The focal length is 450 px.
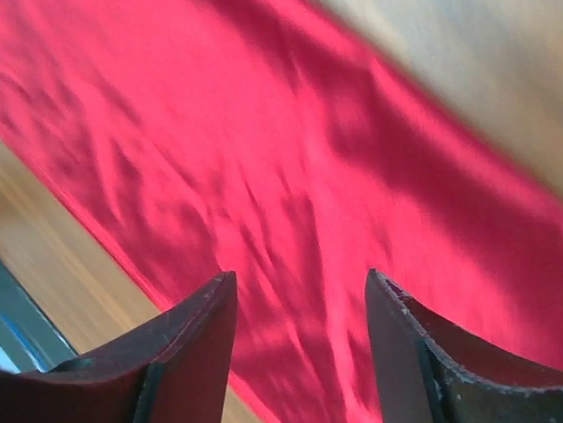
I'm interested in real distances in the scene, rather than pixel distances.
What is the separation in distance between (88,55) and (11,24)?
8.3 centimetres

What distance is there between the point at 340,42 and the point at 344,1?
1.6 cm

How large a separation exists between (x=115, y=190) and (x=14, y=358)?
307 millimetres

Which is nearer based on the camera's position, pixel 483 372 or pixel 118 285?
pixel 483 372

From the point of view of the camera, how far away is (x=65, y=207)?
0.36 metres

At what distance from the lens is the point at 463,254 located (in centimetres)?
19.6

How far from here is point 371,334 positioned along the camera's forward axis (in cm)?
13.1

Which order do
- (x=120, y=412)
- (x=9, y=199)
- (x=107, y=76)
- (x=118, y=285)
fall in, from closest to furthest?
(x=120, y=412) → (x=107, y=76) → (x=118, y=285) → (x=9, y=199)

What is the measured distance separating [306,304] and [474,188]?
114 millimetres

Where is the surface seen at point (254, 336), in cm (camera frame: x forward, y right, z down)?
(28.5, -1.7, 8.0)

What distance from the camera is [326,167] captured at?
221 mm

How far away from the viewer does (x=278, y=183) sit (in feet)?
0.79

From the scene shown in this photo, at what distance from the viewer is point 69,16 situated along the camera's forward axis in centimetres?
29.1

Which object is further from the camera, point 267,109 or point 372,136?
point 267,109

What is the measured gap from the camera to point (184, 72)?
252 mm

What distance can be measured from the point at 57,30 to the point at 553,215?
30.8cm

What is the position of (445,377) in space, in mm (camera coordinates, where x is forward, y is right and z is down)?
(64, 24, 24)

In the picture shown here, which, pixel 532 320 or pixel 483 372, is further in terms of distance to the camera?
pixel 532 320

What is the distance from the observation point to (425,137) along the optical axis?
19.0 centimetres

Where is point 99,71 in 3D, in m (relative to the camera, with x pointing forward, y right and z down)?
(0.289, -0.114, -0.088)

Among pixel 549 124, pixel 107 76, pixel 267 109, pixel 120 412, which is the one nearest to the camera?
pixel 120 412

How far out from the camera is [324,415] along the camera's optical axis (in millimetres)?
271

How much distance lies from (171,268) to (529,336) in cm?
21.9
